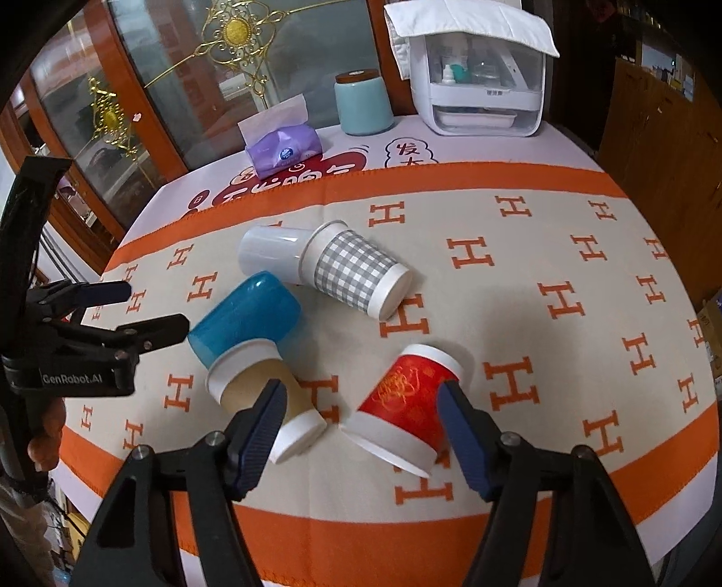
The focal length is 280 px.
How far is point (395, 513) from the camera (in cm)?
17.0
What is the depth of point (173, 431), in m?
0.23
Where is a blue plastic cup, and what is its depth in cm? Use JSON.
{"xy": [246, 316], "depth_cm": 22.6}
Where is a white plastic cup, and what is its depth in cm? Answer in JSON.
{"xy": [270, 254], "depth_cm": 25.8}
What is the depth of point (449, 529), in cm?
15.4
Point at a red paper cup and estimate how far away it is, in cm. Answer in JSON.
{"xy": [406, 402], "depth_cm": 15.9}
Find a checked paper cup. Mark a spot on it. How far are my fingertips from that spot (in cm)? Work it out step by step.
Where the fingertips would meet: pixel (364, 386), depth ≈ 12.9 cm
Checked paper cup: pixel (356, 275), depth ≈ 22.1 cm
Ahead = object depth - fingertip depth = 22.1 - 12.9 = 9.2 cm
Right of the fingertips ≈ -0.6 cm
Down from the fingertips ≈ -6.4 cm
Straight-line distance = √(ahead² + right² + down²) = √(9.2² + (-0.6)² + (-6.4)²) = 11.2 cm
